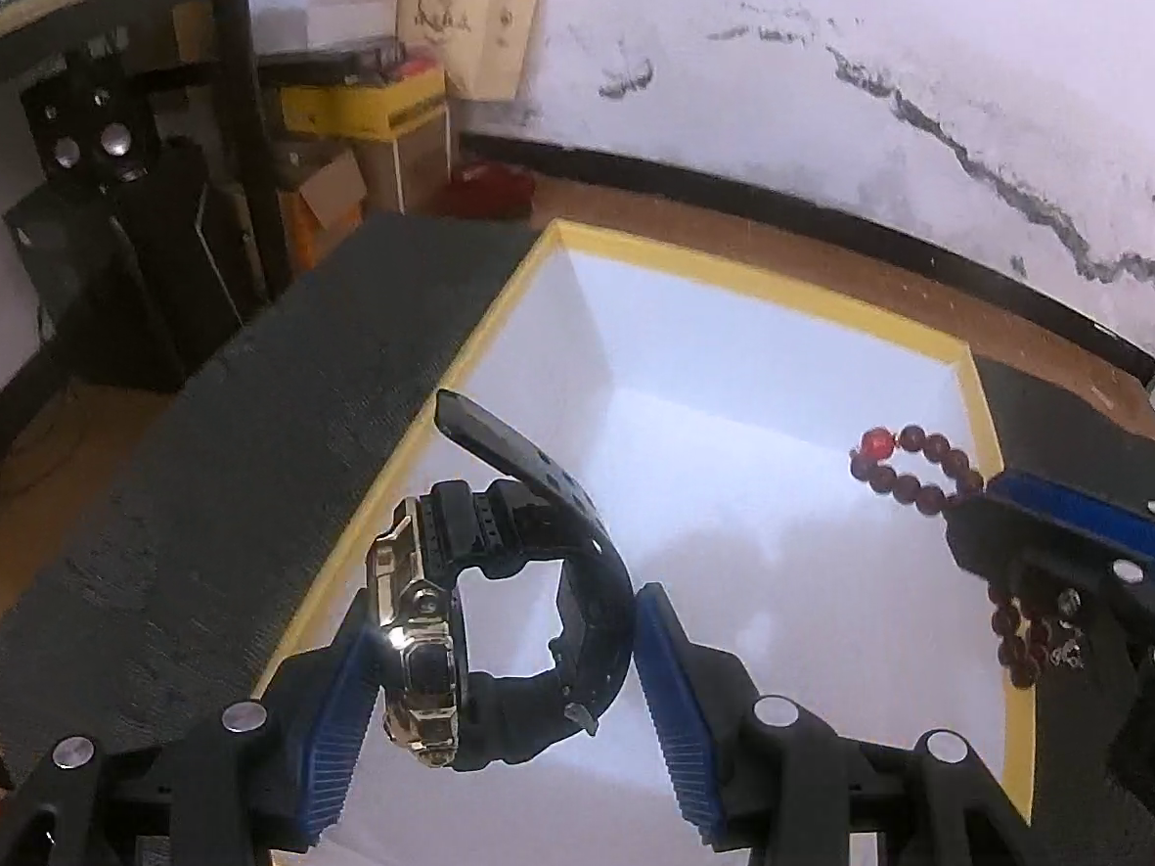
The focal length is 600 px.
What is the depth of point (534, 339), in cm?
31.9
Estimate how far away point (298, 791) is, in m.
0.065
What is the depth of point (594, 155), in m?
1.500
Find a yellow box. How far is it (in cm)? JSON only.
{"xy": [368, 112], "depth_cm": 103.7}
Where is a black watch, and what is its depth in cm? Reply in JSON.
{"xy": [455, 717], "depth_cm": 10.1}
